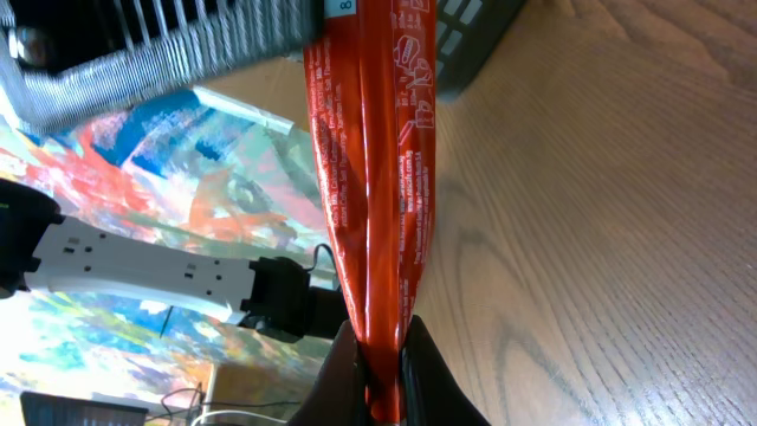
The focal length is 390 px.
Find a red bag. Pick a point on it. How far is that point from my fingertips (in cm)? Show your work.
Where the fingertips would meet: pixel (374, 352), depth ~ 9.5 cm
Red bag: pixel (369, 70), depth ~ 7.9 cm
Ahead = object depth - fingertip depth = 7.9 - 9.5 = -1.6 cm
Right of the fingertips ~ -0.1 cm
Down from the fingertips ~ -6.4 cm
Distance = sqrt(ahead**2 + right**2 + down**2) = sqrt((-1.6)**2 + (-0.1)**2 + (-6.4)**2) = 6.6 cm
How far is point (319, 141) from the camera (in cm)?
8.4
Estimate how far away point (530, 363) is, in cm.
28.1
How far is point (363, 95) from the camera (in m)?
0.080
